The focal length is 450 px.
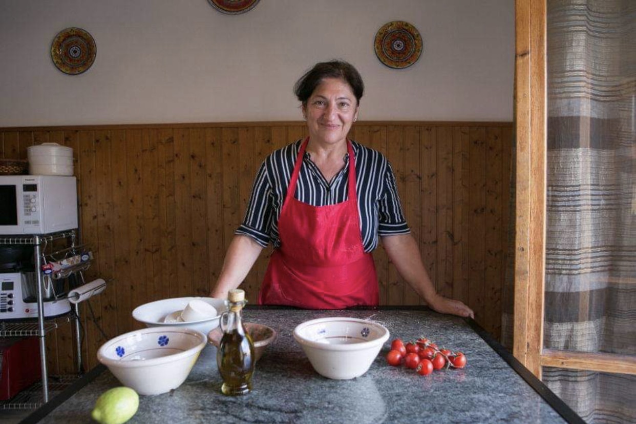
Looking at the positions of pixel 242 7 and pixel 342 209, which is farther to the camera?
pixel 242 7

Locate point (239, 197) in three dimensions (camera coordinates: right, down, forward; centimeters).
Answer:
(-57, -11, 329)

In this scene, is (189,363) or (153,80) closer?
(189,363)

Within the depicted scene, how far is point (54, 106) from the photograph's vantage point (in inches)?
133

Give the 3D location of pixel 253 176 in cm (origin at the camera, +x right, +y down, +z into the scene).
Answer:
(-47, -26, 326)

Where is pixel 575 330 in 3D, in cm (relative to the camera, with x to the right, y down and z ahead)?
(77, 35, 135)

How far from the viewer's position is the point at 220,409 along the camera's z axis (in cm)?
81

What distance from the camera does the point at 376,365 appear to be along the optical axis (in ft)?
3.24

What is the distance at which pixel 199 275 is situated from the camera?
3342mm

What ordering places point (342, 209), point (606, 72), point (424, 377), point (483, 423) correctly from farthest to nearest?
point (342, 209) > point (606, 72) > point (424, 377) > point (483, 423)

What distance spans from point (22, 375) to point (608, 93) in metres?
3.55

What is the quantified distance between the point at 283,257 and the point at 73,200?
220cm

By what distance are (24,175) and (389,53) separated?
2595 mm

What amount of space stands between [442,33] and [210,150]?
1.85m

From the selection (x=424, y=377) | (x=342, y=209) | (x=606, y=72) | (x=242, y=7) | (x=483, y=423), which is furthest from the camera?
(x=242, y=7)

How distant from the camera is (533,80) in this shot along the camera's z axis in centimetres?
128

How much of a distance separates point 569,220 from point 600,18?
587 mm

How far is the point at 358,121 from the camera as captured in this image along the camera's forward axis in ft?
10.5

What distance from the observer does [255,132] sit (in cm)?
323

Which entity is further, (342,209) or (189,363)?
(342,209)

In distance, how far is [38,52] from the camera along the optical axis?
3.37 m

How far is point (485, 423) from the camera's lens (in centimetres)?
75

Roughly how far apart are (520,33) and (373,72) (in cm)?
199
